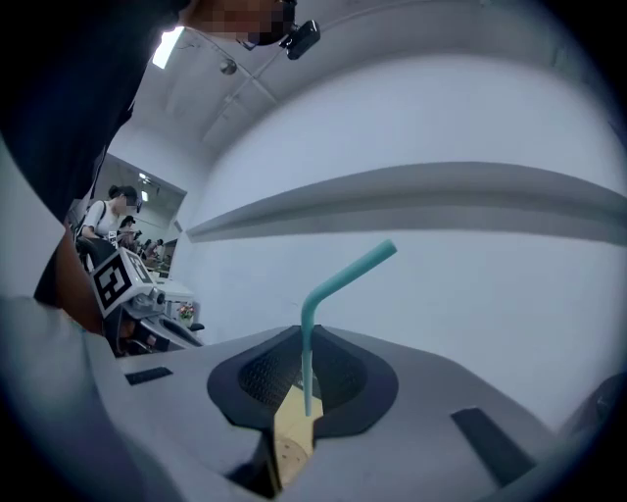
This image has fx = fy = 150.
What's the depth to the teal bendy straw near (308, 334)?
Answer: 9.6 cm
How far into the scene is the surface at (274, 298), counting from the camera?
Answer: 72.6 cm
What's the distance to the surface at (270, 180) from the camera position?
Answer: 78.6 cm
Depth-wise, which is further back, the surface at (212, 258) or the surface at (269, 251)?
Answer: The surface at (212, 258)
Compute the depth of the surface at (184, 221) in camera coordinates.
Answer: 173.4 cm
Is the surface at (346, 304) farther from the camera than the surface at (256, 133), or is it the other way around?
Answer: The surface at (256, 133)
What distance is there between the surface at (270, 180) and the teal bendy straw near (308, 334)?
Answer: 86.0 cm
